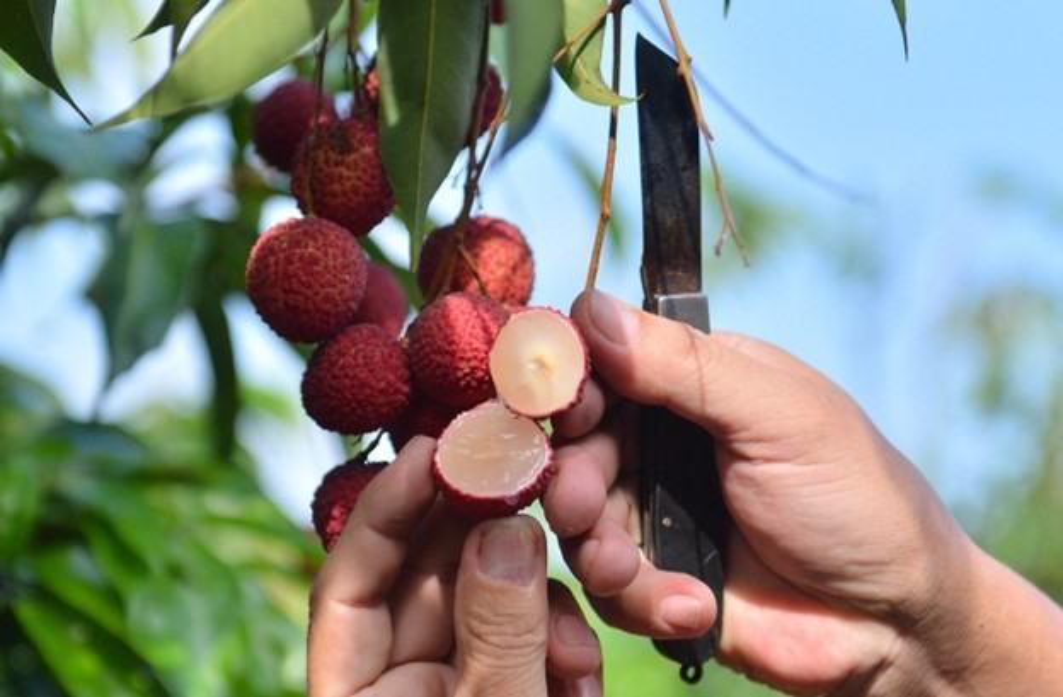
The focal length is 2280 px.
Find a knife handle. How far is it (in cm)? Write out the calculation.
Pixel: (683, 501)
Edge pixels: (670, 297), (694, 682)
Size in the image = sqrt((694 - 670)**2 + (682 - 297)**2) = 386 px
Physical size ~ 11.1 cm
Distance from the camera = focal length * physical size / size in the image = 2280 * 11.1 / 386 = 65.6 cm
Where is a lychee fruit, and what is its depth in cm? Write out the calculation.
Pixel: (305, 278)
Edge pixels: (302, 341), (309, 218)
Size in the image = sqrt((309 - 302)**2 + (341 - 218)**2) = 123 px
Physical size ~ 3.2 cm
Distance from the camera = focal length * physical size / size in the image = 2280 * 3.2 / 123 = 59.3 cm
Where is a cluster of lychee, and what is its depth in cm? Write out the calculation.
Pixel: (377, 338)
Edge pixels: (268, 96), (523, 505)
Size in the image = sqrt((523 - 268)**2 + (505 - 96)**2) = 482 px
Physical size ~ 12.5 cm
Distance from the camera = focal length * physical size / size in the image = 2280 * 12.5 / 482 = 59.1 cm
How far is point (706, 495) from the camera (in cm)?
66.6
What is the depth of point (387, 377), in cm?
58.9
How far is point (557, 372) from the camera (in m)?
0.59
